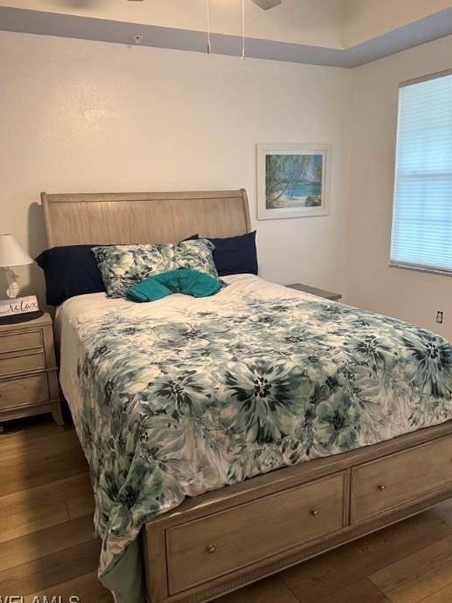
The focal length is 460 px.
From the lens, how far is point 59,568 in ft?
5.96

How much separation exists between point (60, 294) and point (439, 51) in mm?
3238

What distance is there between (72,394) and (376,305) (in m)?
2.95

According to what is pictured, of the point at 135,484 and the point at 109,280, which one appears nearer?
the point at 135,484

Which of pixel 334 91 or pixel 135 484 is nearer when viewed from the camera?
pixel 135 484

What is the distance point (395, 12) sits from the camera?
3.12 m

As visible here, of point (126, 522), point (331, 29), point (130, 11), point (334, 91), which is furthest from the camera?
point (334, 91)

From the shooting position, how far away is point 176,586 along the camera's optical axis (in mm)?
1504

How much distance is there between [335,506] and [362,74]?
3.75 m

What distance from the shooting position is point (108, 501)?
1549 mm

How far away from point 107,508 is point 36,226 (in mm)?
2303

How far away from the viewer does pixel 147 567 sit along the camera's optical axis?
1.45 m

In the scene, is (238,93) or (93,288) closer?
(93,288)

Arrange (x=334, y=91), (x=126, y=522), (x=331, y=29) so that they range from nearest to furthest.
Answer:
(x=126, y=522) → (x=331, y=29) → (x=334, y=91)

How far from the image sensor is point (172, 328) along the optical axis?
7.13ft

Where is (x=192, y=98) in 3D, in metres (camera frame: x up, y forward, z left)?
(1.59, 3.56, 0.26)

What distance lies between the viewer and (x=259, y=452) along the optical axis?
63.3 inches

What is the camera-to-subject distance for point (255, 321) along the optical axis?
228 cm

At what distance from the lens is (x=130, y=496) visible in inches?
56.6

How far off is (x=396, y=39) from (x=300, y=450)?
317 cm

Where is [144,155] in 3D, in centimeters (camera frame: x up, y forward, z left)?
(111, 348, 62)

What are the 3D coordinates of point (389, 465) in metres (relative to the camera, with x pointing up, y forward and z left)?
(-0.65, 1.84, -0.65)

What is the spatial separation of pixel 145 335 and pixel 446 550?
1522 mm
